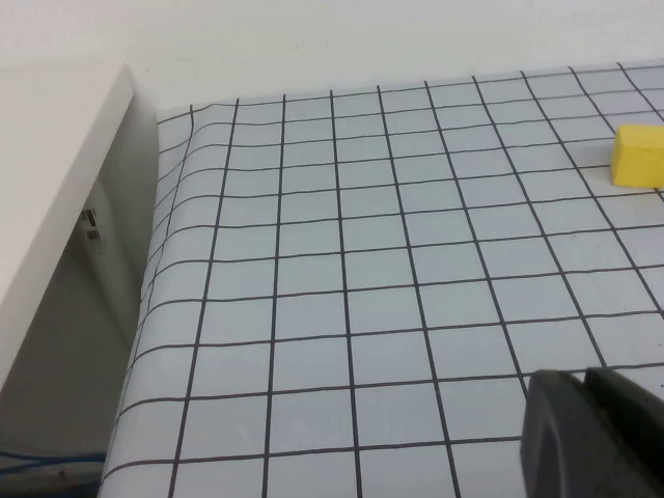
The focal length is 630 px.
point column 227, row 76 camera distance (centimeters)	66.3
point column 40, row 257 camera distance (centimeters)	43.6
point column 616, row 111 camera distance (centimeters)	60.9
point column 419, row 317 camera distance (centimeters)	41.8
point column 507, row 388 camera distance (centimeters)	37.1
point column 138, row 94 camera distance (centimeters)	67.3
